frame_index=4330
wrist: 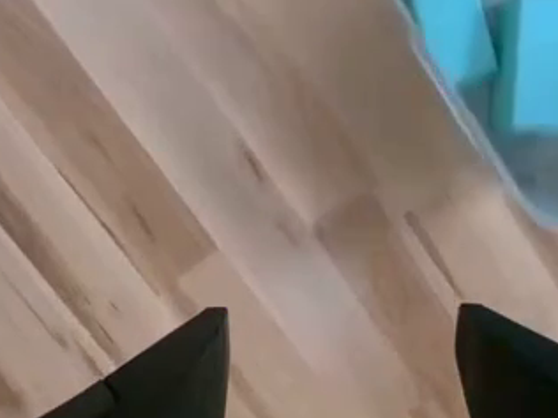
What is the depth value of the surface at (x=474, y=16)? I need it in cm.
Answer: Around 24.0cm.
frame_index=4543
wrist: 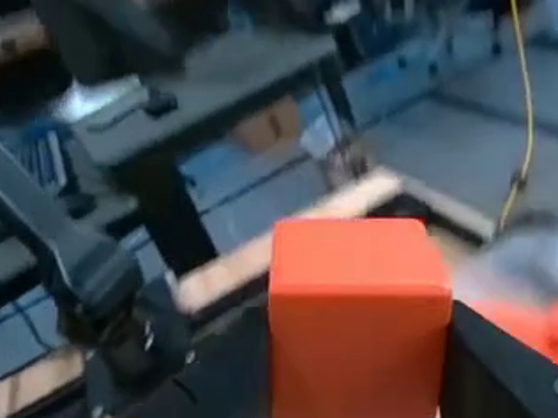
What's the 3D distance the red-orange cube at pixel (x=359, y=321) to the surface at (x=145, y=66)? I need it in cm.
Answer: approx 20.0cm
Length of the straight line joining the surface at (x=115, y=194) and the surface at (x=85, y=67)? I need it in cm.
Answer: It comes to 72.7cm.
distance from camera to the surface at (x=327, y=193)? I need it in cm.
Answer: I'd estimate 272.3cm.
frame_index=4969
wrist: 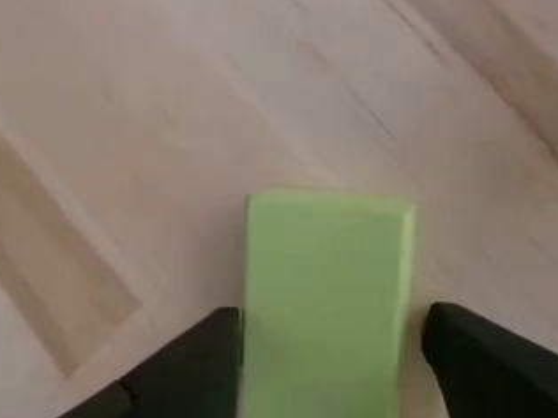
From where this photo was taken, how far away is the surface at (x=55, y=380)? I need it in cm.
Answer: The surface at (x=55, y=380) sits about 11.5cm away.
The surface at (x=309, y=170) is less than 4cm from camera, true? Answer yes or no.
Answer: No.
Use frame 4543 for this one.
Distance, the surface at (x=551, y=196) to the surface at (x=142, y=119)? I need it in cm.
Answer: Estimated: 175.3cm.
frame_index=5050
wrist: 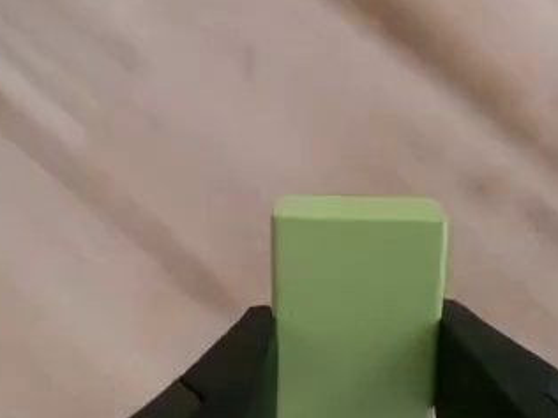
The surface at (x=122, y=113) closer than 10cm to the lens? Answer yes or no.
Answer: No.
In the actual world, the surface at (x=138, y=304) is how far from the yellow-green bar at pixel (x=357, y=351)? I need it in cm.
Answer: My estimate is 10.4cm.
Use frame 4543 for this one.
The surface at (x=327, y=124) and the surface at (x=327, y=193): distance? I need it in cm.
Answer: Around 32.9cm, point to point.
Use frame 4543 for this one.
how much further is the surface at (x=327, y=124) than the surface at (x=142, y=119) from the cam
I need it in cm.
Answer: Depth difference is 170.8cm.
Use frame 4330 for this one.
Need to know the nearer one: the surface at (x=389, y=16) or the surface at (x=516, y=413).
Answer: The surface at (x=516, y=413) is closest.
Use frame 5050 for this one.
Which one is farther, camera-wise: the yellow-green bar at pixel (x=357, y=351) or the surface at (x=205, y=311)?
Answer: That would be the surface at (x=205, y=311).
